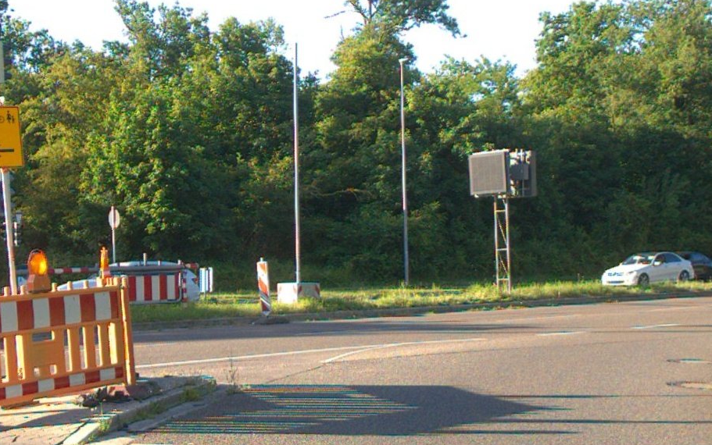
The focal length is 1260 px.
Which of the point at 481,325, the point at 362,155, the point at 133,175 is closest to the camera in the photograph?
the point at 481,325

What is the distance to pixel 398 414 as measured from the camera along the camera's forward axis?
1159cm

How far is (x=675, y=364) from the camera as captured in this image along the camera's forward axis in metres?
16.8

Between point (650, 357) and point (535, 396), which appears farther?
point (650, 357)

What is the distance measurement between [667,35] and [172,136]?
118 feet

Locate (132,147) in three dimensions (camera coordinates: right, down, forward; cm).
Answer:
(-986, -313, 5508)

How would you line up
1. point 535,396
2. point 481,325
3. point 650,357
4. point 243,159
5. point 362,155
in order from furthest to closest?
point 362,155
point 243,159
point 481,325
point 650,357
point 535,396

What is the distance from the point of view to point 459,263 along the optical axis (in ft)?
207

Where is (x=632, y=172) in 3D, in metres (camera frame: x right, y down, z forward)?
(16.30, -2.84, 76.71)

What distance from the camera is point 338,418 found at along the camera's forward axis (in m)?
11.4

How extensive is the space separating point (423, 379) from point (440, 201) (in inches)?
1958

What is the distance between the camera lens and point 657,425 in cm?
1122

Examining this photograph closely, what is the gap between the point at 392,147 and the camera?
63.6m

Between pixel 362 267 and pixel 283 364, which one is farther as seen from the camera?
pixel 362 267

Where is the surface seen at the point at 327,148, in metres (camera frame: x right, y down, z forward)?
(-1.56, -3.91, 69.97)

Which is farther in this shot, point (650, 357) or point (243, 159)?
point (243, 159)

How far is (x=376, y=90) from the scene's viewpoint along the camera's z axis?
6897 centimetres

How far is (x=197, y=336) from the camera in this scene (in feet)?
74.5

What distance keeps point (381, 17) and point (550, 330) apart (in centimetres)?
5826

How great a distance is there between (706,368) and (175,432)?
27.9 feet

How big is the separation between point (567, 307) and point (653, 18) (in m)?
52.0

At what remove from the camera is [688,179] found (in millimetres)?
72718

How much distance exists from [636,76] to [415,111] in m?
17.3
